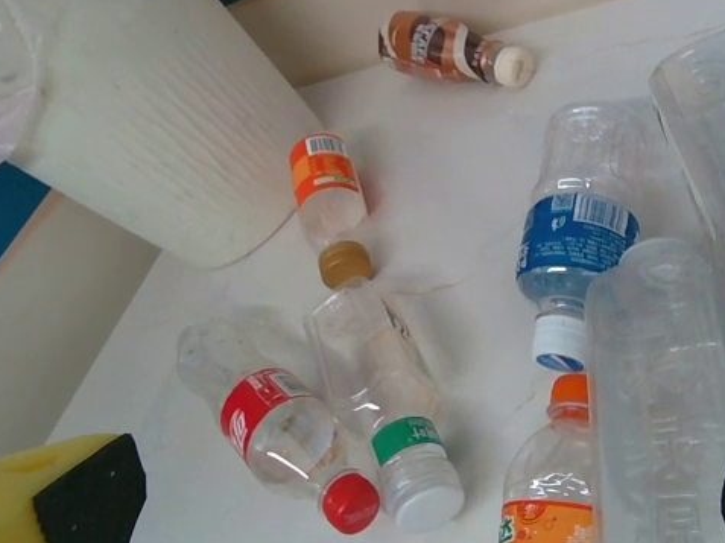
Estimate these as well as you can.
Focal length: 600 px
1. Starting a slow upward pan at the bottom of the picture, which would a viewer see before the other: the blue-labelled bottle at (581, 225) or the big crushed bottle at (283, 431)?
the big crushed bottle
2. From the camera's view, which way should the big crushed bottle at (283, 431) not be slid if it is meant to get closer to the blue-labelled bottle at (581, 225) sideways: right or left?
left
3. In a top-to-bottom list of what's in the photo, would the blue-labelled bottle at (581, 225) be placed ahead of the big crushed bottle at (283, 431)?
yes
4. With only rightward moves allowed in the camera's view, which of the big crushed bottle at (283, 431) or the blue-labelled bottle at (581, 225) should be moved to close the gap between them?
the big crushed bottle
